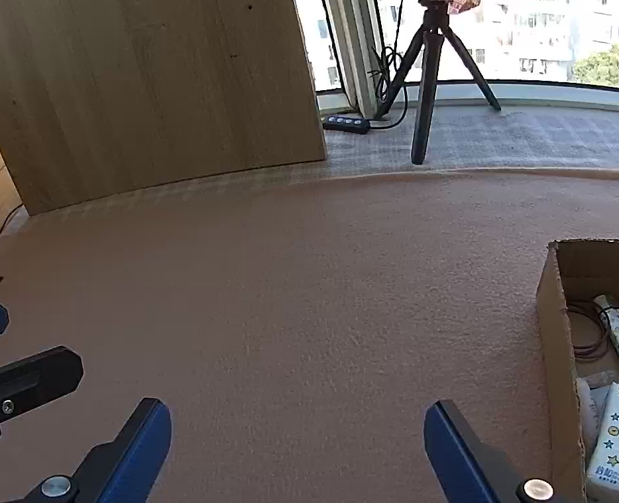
Operator: Find the distance between the open brown cardboard box at pixel x=556, y=367 and the tall light-wood board at pixel x=142, y=55. (in cm) Just the number.
Robot: 54.8
Operator: How far away from the viewer does the salmon-pink felt mat at pixel x=294, y=314 sit? (in cm) Just the number.
Robot: 34.1
Operator: Say which is more distant from the camera: the spot at x=551, y=92 or the tall light-wood board at pixel x=142, y=55.
Robot: spot at x=551, y=92
